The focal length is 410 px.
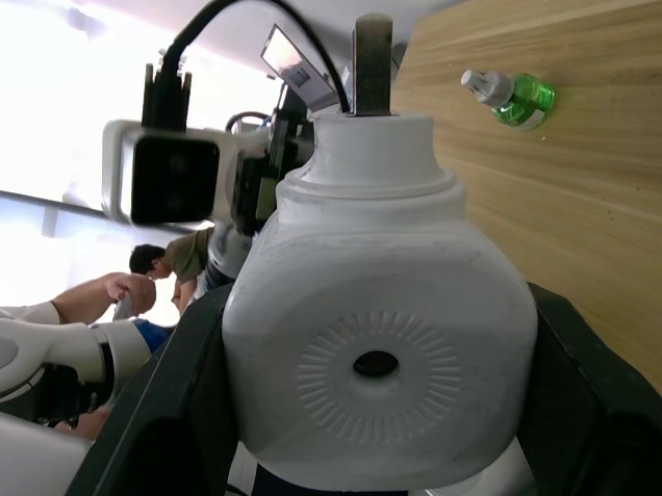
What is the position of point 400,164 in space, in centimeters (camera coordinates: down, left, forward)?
(-1.4, -1.2, 6.9)

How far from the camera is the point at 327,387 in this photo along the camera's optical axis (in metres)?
0.074

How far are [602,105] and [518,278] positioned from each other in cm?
29.7

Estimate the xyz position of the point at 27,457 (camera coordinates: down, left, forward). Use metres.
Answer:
(0.099, 0.143, 0.189)

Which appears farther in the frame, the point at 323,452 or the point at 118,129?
the point at 118,129

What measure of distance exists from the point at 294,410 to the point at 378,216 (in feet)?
0.129

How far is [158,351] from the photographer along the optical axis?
0.068 m

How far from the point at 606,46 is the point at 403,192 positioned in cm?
33.5

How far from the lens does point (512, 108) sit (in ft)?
1.103

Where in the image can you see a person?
[154,270]

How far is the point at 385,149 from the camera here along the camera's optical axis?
68 millimetres

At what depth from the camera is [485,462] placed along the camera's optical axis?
0.079 metres

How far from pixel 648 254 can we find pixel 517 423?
0.225m

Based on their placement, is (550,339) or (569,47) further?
(569,47)

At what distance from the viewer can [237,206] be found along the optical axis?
0.188 meters

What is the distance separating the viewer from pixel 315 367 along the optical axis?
7.2 centimetres

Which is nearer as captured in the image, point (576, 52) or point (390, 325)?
point (390, 325)

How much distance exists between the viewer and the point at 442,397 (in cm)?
7.5
